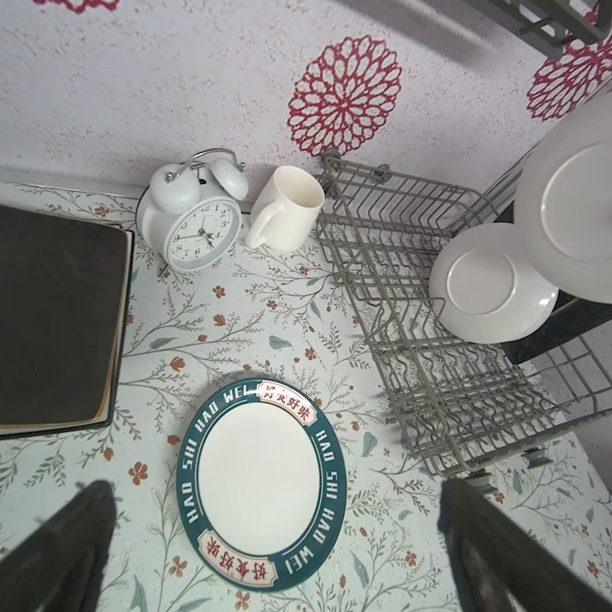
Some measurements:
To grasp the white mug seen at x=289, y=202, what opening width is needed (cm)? approximately 8.3 centimeters
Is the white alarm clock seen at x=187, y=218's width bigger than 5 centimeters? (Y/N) Y
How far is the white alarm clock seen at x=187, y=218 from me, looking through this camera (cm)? approximately 33.8 centimeters
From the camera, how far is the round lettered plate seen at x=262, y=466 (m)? approximately 0.346 meters
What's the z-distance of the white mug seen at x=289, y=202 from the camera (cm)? approximately 43.7 centimeters
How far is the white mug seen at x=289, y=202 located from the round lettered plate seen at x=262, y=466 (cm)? approximately 29.1 centimeters
